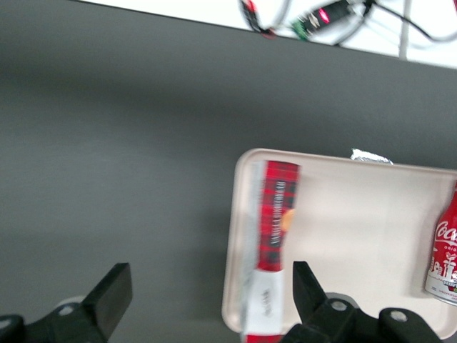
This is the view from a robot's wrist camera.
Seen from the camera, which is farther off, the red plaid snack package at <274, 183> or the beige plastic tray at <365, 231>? Probably the beige plastic tray.
